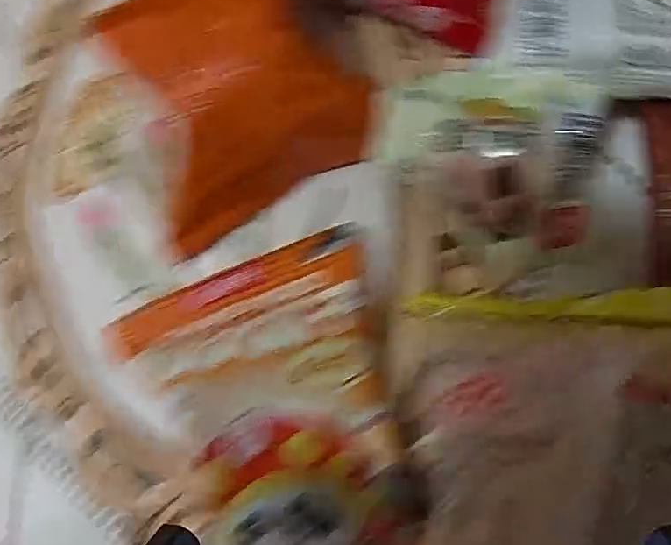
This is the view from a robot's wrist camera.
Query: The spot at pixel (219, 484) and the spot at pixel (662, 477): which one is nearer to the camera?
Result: In this photo, of the spot at pixel (219, 484) and the spot at pixel (662, 477), the one closer to the camera is the spot at pixel (662, 477).
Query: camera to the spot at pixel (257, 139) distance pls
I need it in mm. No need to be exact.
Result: The spot at pixel (257, 139) appears at a camera distance of 161mm.
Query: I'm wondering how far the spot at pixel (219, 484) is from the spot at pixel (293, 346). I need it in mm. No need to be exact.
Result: Taking depth into account, the spot at pixel (293, 346) and the spot at pixel (219, 484) are 53mm apart.
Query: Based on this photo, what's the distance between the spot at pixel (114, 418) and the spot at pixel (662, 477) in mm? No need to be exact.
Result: The spot at pixel (114, 418) and the spot at pixel (662, 477) are 178mm apart.
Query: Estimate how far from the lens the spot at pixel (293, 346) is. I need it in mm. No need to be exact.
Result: The spot at pixel (293, 346) is at a depth of 155mm.
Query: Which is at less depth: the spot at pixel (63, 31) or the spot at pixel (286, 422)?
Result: From the camera's viewpoint, the closer of the spot at pixel (63, 31) and the spot at pixel (286, 422) is the spot at pixel (286, 422).
